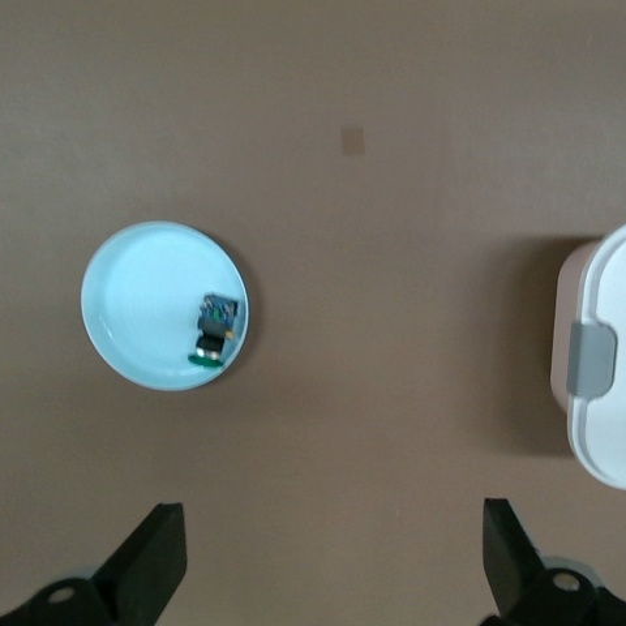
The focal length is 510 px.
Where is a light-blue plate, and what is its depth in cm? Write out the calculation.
Pixel: (149, 277)
Endpoints: (107, 363), (221, 249)
Apparent size = sqrt((221 - 107)^2 + (363 - 249)^2) = 161 px
True size ≈ 18.3 cm
Distance from the camera = focal length * true size / apparent size = 510 * 18.3 / 161 = 58.0 cm
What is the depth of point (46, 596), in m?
0.102
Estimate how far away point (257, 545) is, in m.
0.622
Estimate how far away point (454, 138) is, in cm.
53.9
